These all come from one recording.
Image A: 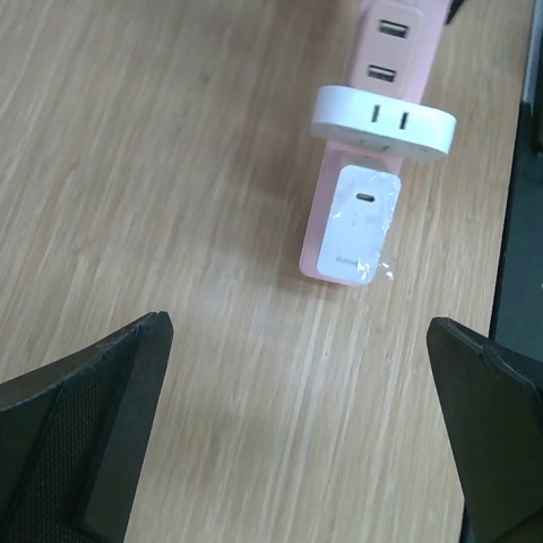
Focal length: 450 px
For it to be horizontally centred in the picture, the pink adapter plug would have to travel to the left.
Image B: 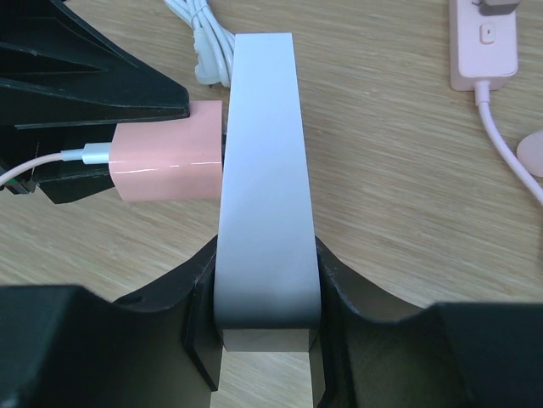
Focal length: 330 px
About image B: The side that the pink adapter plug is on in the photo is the left.
